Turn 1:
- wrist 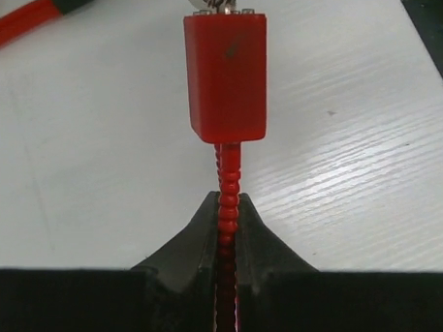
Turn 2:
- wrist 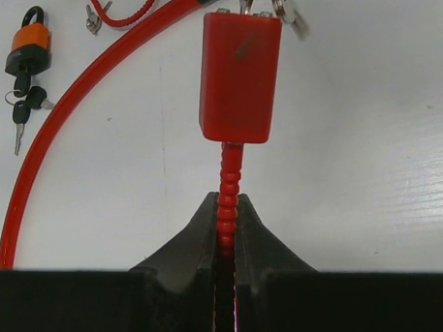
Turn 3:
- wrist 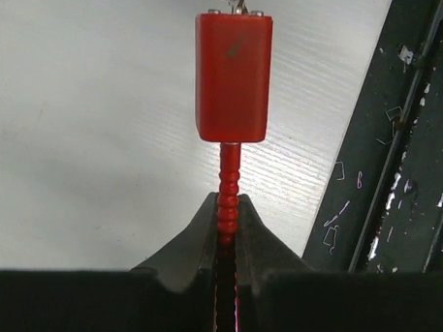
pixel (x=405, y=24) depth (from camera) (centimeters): 27.7
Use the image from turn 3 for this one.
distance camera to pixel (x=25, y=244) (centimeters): 23.9
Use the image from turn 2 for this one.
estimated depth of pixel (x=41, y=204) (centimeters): 33.7
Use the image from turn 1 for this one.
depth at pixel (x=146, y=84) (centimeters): 22.2
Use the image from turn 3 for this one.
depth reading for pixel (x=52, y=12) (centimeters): 24.0
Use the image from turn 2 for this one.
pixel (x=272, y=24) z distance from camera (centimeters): 8.5
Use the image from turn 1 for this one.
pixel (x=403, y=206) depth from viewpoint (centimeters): 19.9
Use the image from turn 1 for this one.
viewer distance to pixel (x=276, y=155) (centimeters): 20.9
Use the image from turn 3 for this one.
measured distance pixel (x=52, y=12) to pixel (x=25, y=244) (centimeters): 14.7
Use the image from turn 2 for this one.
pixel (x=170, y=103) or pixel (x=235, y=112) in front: pixel (x=235, y=112)
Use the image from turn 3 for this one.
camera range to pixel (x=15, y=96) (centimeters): 23.8
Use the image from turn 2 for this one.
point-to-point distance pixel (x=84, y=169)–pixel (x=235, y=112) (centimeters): 25.3
